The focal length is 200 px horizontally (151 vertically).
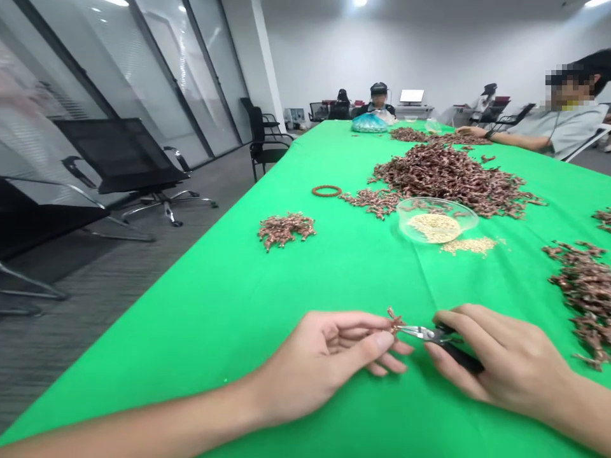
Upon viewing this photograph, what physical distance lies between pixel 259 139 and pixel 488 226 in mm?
2275

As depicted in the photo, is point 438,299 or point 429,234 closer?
point 438,299

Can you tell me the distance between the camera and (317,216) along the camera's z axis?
45.3 centimetres

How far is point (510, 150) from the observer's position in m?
0.806

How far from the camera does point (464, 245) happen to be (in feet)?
1.067

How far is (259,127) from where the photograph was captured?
207.3 cm

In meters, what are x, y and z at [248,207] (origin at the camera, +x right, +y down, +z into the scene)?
(-0.132, -0.069, 0.517)

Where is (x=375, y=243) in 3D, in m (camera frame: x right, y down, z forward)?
(0.130, 0.035, 0.355)

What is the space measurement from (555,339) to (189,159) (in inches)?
152.48

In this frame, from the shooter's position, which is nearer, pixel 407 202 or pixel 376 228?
pixel 376 228

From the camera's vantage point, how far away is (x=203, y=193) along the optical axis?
319.1 centimetres

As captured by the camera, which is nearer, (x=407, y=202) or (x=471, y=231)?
(x=471, y=231)

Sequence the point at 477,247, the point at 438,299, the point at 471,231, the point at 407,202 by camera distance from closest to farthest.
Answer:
1. the point at 438,299
2. the point at 477,247
3. the point at 471,231
4. the point at 407,202

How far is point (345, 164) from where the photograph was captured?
2.493 ft

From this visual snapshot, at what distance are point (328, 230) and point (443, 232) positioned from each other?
223mm

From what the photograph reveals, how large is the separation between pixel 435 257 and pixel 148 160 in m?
2.339

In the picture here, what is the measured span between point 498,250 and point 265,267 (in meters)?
0.407

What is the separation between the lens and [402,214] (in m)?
0.430

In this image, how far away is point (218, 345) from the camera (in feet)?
0.833

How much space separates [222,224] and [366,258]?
1.040 ft

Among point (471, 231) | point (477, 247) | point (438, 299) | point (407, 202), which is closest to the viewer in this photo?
point (438, 299)

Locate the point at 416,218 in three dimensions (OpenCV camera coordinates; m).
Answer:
(0.237, -0.029, 0.394)

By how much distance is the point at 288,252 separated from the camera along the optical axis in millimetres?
363
